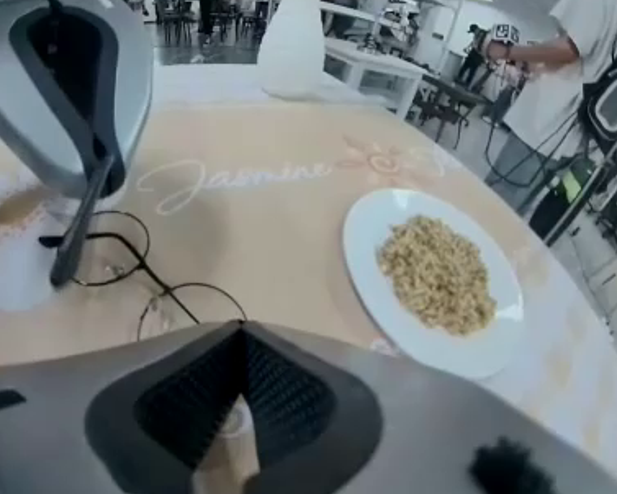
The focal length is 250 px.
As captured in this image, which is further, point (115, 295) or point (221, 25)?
point (221, 25)

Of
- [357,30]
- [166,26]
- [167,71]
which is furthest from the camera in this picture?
[166,26]

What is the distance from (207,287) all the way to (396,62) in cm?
177.6

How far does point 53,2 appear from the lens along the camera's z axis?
36mm

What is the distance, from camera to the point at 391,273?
16.1cm

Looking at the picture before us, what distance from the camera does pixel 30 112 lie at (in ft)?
0.13

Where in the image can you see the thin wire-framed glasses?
[149, 272]

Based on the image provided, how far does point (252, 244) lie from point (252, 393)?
0.09 metres

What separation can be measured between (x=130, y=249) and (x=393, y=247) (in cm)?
17.0

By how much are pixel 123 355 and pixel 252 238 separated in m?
0.11

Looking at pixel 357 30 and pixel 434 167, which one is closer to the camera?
pixel 434 167

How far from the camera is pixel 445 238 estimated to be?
0.19 m

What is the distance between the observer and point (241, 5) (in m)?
2.48

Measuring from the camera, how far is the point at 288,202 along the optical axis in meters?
0.19

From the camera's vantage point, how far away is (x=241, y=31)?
9.013ft

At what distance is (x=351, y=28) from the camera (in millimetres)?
1787

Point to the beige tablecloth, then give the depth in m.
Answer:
(257, 195), 0.184 m

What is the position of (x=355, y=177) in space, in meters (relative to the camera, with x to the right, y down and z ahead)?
(0.047, -0.065, 0.233)

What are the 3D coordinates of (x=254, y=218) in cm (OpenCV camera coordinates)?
(-3.8, -2.0, 16.9)
